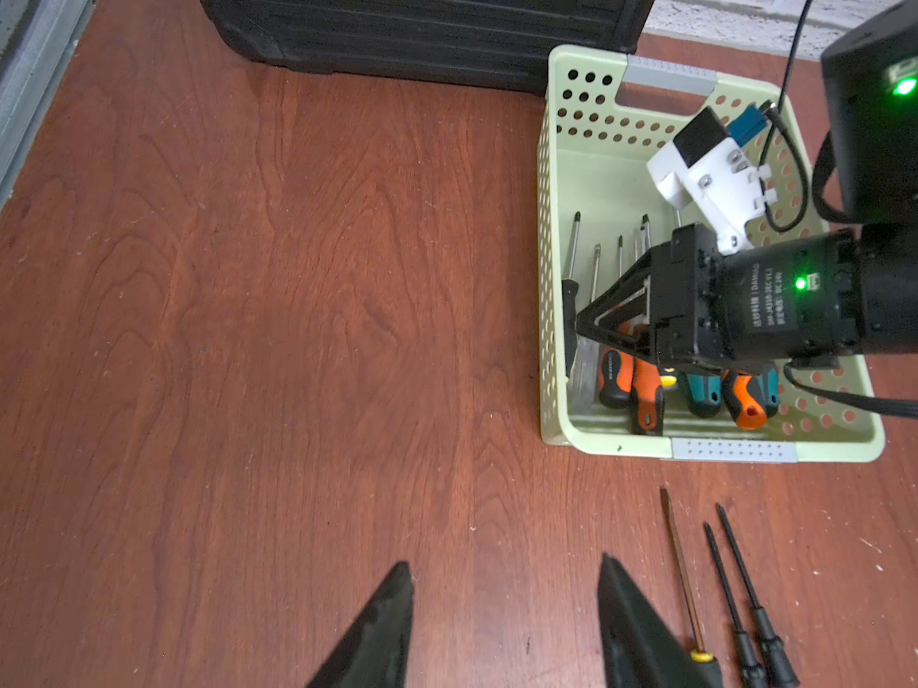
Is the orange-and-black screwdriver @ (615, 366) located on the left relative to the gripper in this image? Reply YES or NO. NO
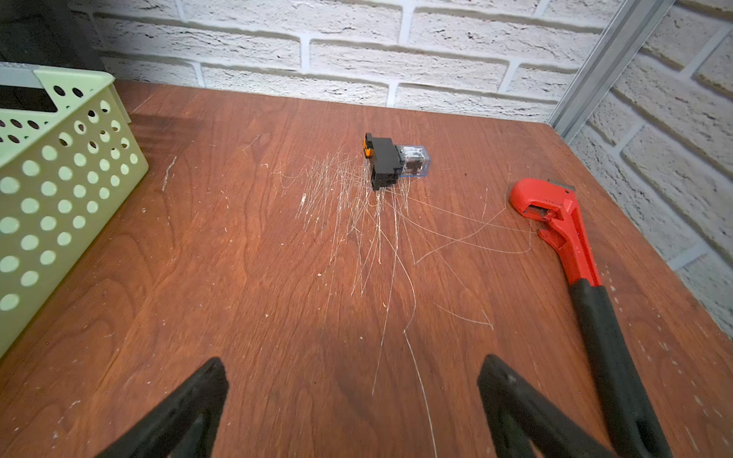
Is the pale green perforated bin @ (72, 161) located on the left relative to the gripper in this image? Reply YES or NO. YES
